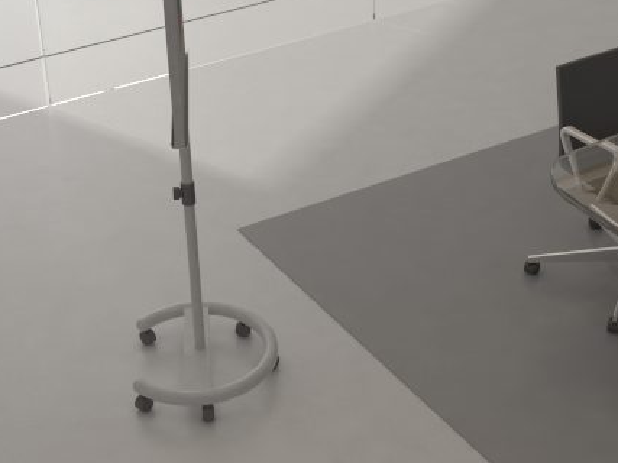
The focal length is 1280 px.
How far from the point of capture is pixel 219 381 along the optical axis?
4.30m

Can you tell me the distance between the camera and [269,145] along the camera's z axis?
575cm

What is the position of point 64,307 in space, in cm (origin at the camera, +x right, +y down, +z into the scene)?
(-90, 28, 469)

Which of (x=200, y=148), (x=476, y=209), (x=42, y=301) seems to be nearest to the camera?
(x=42, y=301)

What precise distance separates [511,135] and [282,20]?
1.51 metres

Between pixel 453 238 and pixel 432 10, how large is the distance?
2.37m

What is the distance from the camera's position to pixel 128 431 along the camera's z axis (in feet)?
13.4

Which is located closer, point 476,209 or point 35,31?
point 476,209

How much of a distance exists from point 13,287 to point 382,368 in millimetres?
1458

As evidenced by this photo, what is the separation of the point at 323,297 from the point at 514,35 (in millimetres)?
2590

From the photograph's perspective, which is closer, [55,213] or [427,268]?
[427,268]

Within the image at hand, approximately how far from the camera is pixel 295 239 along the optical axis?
199 inches

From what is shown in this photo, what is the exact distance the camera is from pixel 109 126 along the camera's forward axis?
234 inches

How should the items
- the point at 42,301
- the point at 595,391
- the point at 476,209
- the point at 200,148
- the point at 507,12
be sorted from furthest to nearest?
the point at 507,12 → the point at 200,148 → the point at 476,209 → the point at 42,301 → the point at 595,391

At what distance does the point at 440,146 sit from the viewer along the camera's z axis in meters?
5.70

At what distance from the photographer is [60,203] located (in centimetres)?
534

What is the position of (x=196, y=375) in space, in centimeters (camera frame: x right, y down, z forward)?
(-37, 47, 416)

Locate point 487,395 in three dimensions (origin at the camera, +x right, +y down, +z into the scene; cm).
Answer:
(57, 53, 421)

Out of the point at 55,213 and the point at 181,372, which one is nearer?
the point at 181,372

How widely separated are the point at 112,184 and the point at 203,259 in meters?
0.75

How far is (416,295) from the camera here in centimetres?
471

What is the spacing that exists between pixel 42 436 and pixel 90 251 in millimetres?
1103

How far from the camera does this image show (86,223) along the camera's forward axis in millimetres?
5198
